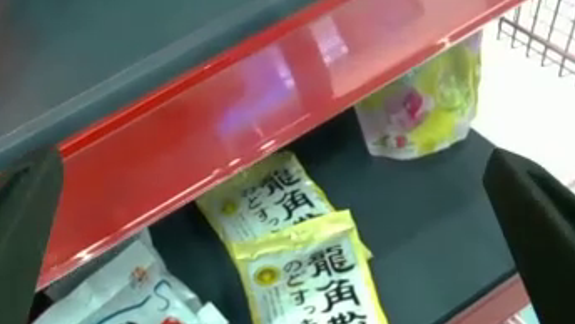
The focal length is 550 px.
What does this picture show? It shows a gripper's view of a store-style shelf with a shiny red edge and several bags of packaged goods on a dark surface.
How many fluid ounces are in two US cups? Two US cups hold 16 US fluid ounces.
Range to the point at x=122, y=222? The depth is 19.1 cm.
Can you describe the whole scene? Two yellow and white bags with large black Japanese writing lie overlapping on a dark shelf, with a white and blue bag at the lower left and a colourful pouch standing farther back. A glossy red edge of an upper shelf crosses the view diagonally, and a wire grid is visible at the upper right. Dark gripper fingers show at the left and right sides.
What's the range from the camera to the red shelf at x=254, y=79? Looks like 19.5 cm.
